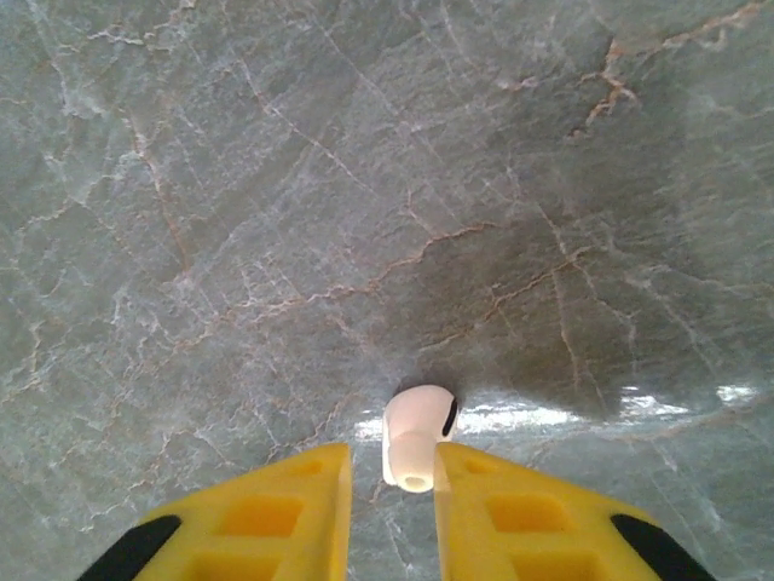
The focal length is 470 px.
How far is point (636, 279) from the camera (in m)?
0.089
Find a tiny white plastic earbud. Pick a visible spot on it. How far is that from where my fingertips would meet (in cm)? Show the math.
Where the fingertips would meet: at (393, 464), depth ≈ 9.3 cm
Tiny white plastic earbud: at (420, 416), depth ≈ 10.4 cm
Ahead = object depth − fingertip depth = 10.4 − 9.3 = 1.1 cm
Right of the fingertips ≈ 0.6 cm
Down from the fingertips ≈ -0.6 cm
Straight-line distance = √(ahead² + right² + down²) = √(1.1² + 0.6² + (-0.6)²) = 1.4 cm
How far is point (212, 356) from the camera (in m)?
0.134
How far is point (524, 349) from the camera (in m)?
0.101
